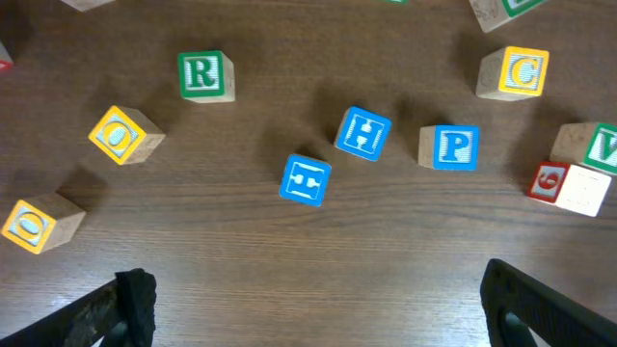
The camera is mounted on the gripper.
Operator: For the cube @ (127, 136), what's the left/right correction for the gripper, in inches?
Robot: 4.9in left
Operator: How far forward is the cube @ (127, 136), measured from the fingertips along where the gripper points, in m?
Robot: 0.134m
